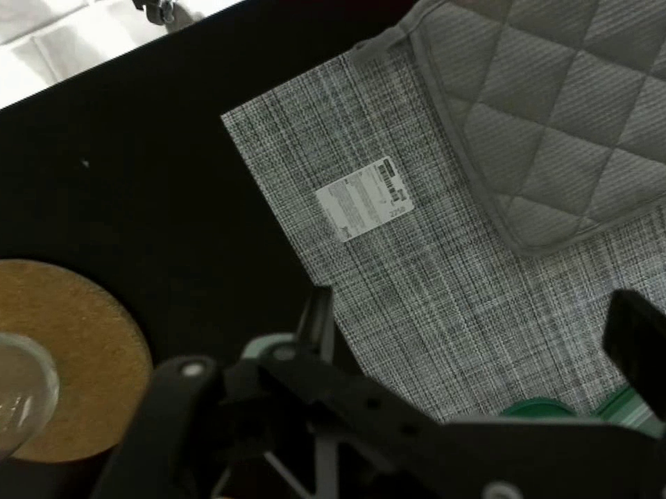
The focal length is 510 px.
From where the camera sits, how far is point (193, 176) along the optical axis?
15.10 inches

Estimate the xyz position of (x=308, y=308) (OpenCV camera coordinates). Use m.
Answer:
(-0.007, 0.016, 0.142)

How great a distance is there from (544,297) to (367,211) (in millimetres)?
160

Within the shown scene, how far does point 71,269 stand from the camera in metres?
0.413

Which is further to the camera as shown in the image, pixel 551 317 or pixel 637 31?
pixel 551 317

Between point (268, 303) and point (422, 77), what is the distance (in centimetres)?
20.9

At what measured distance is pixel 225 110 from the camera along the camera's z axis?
368mm

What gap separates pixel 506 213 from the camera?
374mm

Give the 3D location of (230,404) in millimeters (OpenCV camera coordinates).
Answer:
(-22, 33, 111)

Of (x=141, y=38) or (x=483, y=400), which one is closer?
(x=483, y=400)

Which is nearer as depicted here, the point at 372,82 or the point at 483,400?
the point at 372,82

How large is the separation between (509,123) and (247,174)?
0.193 m

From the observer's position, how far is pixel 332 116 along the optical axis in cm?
36.5

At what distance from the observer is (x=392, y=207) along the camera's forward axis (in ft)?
1.255

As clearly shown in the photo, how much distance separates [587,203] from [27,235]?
1.386 ft

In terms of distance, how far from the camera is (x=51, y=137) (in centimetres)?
38.0

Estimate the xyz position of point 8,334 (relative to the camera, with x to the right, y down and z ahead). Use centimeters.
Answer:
(-25.9, 6.8, 43.0)

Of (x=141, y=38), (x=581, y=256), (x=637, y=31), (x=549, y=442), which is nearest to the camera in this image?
(x=549, y=442)

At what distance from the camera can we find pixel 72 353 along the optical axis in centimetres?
43.5

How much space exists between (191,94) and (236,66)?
0.124 feet

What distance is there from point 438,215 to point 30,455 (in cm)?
41.4

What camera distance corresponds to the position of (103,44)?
1.140m

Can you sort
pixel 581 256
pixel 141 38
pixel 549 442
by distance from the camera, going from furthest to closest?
pixel 141 38
pixel 581 256
pixel 549 442
